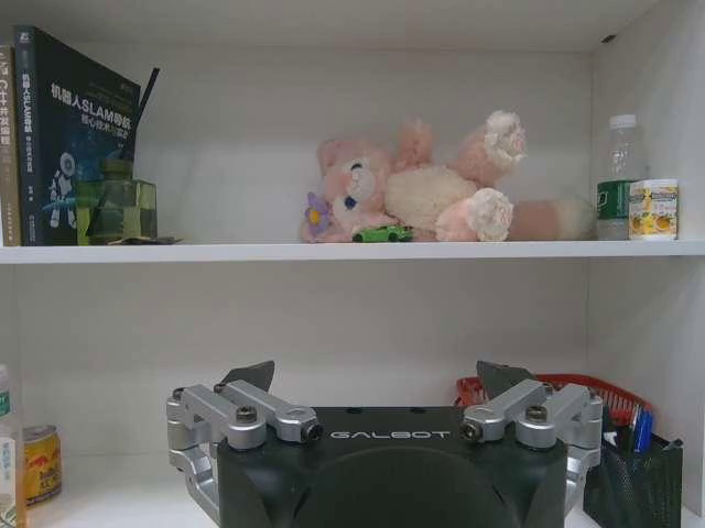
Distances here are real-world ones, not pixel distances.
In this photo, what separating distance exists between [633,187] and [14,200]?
779 mm

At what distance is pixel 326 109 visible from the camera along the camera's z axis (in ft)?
2.325

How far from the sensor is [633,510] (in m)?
0.490

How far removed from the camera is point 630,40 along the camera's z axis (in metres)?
0.644

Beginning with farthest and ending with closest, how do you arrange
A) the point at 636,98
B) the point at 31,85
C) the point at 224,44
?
the point at 224,44
the point at 636,98
the point at 31,85

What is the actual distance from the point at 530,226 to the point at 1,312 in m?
0.830

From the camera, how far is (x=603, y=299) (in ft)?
2.355

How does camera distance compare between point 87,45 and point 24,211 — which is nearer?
point 24,211

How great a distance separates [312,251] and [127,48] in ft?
1.618

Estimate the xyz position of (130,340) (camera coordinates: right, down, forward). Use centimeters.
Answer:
(-36.8, 11.6, 70.9)

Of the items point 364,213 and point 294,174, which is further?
point 294,174

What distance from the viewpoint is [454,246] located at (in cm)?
49.2

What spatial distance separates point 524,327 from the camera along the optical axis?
0.754 meters

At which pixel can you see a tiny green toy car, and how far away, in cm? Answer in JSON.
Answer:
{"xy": [386, 233], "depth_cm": 55.5}

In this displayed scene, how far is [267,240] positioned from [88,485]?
0.446 m

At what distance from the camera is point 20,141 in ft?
1.650

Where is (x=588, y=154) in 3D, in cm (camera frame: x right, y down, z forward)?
(40.4, -20.0, 74.2)

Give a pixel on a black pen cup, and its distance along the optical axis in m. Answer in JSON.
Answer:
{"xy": [633, 473], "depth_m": 0.488}

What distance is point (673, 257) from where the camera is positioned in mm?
571
